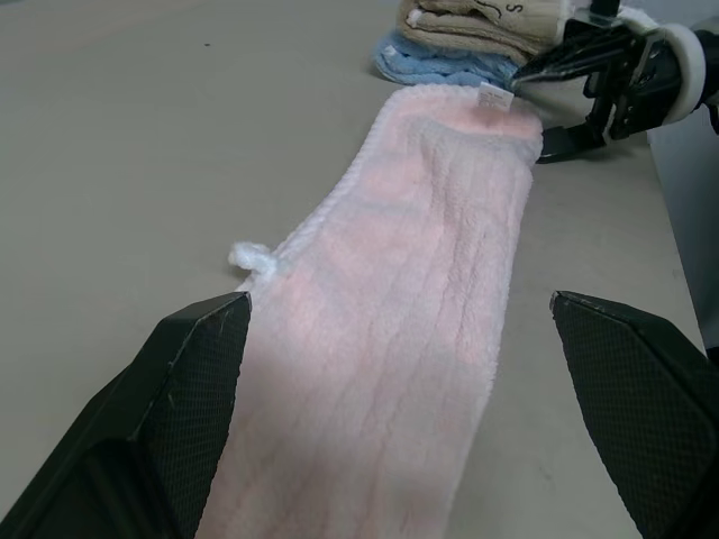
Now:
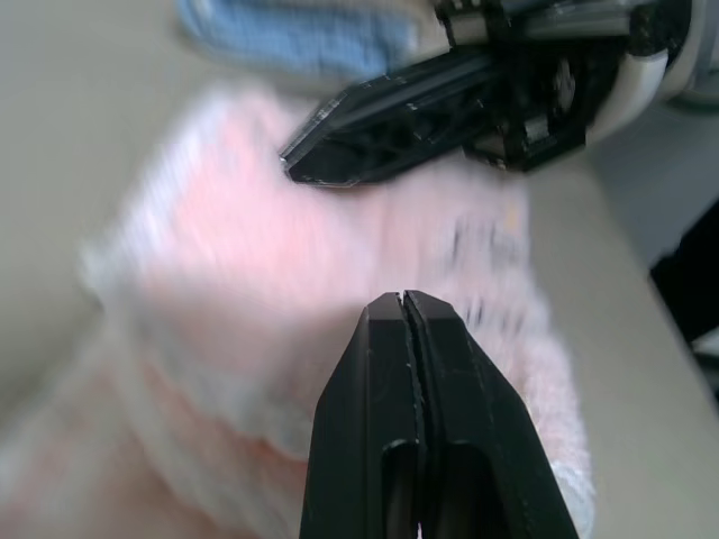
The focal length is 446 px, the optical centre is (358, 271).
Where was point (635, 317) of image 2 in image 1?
[653, 220]
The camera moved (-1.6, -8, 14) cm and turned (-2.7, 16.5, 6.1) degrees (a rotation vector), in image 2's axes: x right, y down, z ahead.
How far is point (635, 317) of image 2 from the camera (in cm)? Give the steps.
In image 1: (653, 220)
Lens distortion: small
Without the rotation = (653, 220) rotated by (2.7, -16.5, -6.1) degrees = (489, 185)
Parallax in x = 489 - 635 = -146 px
Pixels from centre = 489 - 358 = 131 px
Depth = (focal length * move right - pixels from centre * move ahead) / parallax = (446 * (-1.6) - 131 * 14) / (-146) = (-713.6 - 1834) / (-146) = -2547.6 / (-146) = 17.4 cm
